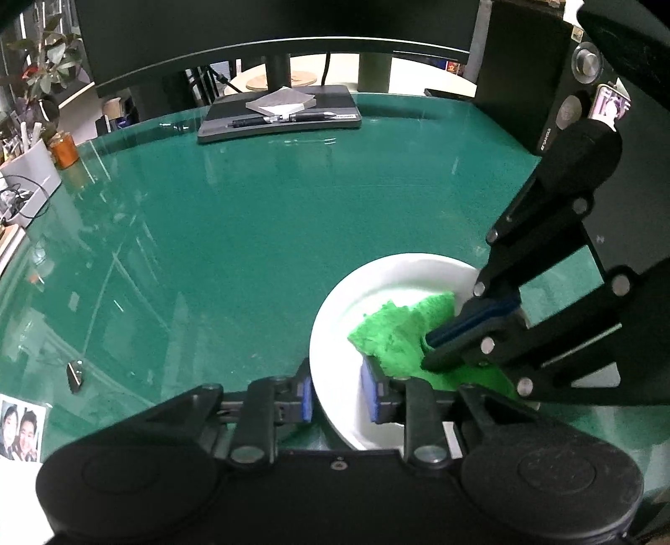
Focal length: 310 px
the surface at (237,443) camera distance:
6cm.
the surface at (580,344) → the surface at (237,443) length:
11cm.
straight-line distance the surface at (289,457) to the surface at (133,433):
4cm.
camera-to-surface at (133,433) distance:
6cm.
the surface at (216,307) depth (from camera):
21cm.
farther object (the surface at (421,180) | the surface at (316,119)):
The surface at (316,119).
